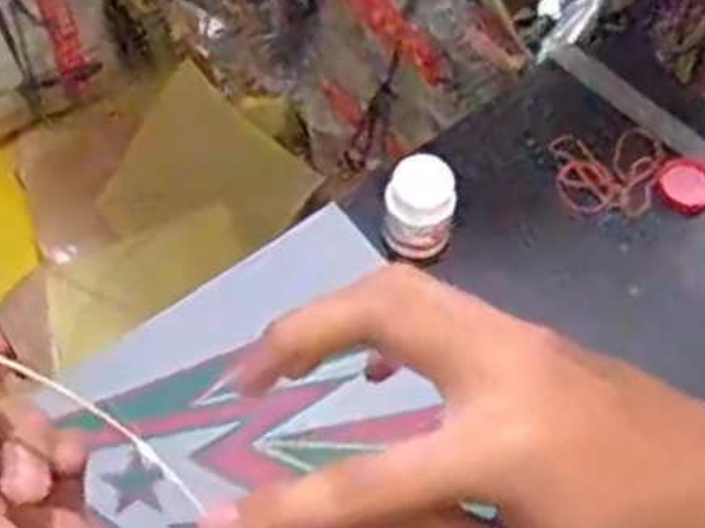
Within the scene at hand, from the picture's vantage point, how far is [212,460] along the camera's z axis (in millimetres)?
815

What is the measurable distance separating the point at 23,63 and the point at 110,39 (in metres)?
0.161

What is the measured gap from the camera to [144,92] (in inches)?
74.00

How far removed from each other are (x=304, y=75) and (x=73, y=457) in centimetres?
120.5

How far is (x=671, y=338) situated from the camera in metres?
0.907

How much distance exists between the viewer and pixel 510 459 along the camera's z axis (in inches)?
11.25

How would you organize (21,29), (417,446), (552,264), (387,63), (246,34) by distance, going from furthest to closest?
(21,29), (246,34), (387,63), (552,264), (417,446)

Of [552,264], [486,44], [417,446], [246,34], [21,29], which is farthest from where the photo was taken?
[21,29]

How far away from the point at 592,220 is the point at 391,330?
2.180 feet

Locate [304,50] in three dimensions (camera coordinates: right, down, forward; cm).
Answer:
(-7.0, -30.9, 147.8)

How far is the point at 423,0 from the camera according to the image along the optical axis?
114.4 cm

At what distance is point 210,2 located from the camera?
155.1 centimetres

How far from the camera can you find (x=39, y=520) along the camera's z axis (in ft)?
1.131

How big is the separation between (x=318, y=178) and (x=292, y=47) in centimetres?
23.1

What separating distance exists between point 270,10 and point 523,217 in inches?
26.15

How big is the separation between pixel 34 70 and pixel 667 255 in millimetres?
1245

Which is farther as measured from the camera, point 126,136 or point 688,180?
point 126,136

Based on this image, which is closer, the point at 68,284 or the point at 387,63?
the point at 387,63

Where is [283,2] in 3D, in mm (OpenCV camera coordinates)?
(-99, -372, 1446)

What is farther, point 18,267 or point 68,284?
point 18,267

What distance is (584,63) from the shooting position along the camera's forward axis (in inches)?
41.91

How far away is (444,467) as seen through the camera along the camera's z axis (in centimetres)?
28.7

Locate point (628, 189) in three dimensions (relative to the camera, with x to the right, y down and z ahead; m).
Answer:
(0.255, -0.069, 0.949)
